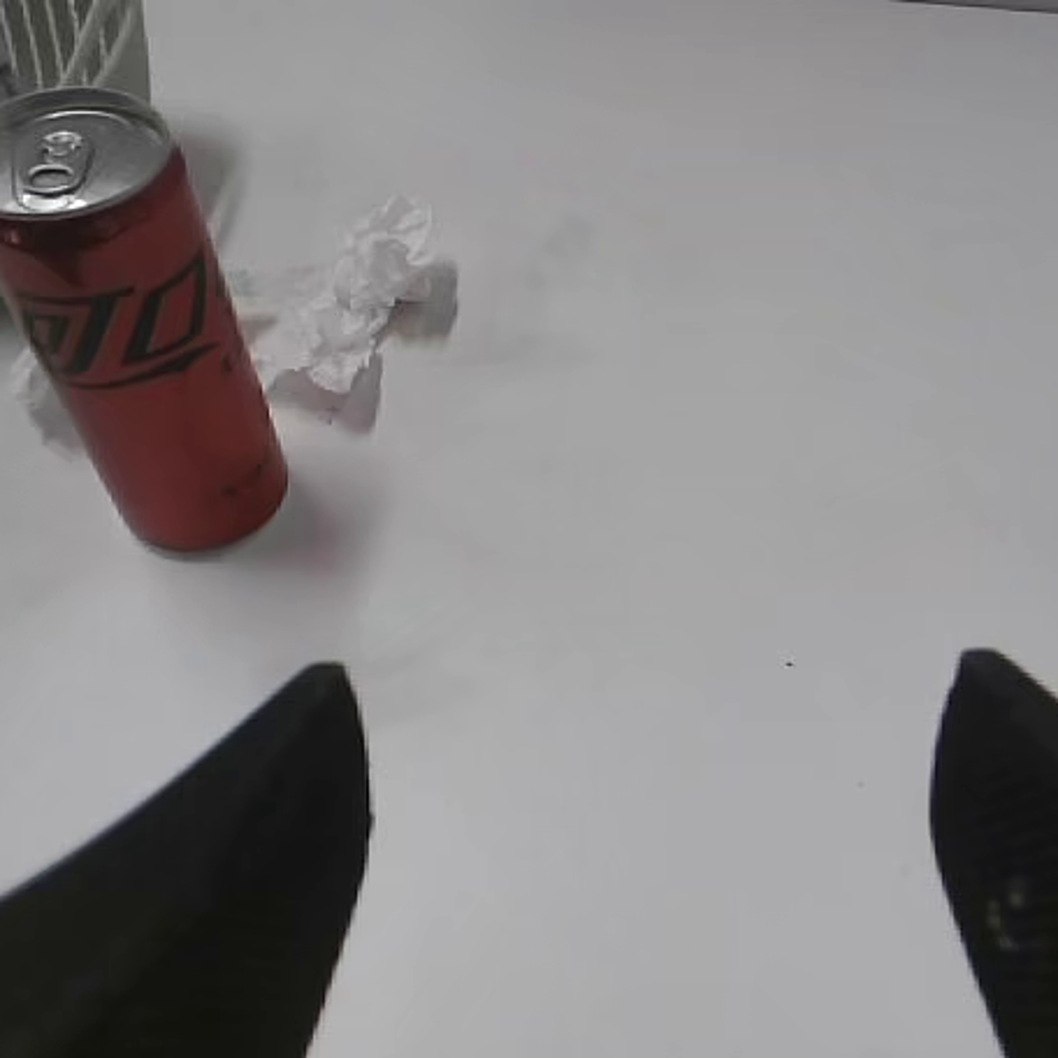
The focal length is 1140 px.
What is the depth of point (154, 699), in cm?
35.0
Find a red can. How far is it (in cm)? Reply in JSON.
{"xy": [121, 314], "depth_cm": 30.2}
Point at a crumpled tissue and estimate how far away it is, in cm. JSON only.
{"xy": [353, 288], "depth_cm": 44.5}
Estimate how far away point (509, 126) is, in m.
0.551
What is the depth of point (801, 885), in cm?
32.5
